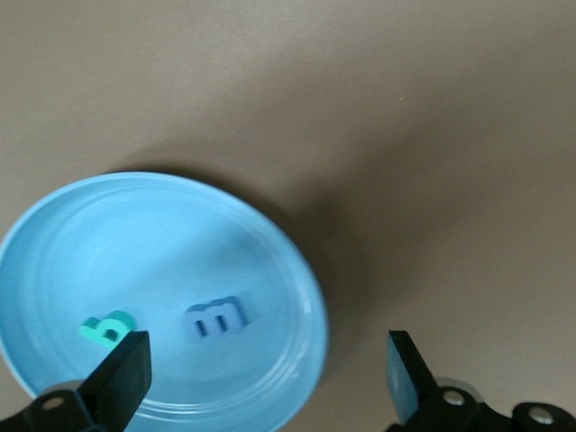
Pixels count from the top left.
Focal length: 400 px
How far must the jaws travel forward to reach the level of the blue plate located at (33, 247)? 69 millimeters
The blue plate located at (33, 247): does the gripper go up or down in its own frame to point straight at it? up
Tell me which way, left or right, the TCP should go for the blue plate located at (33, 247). left
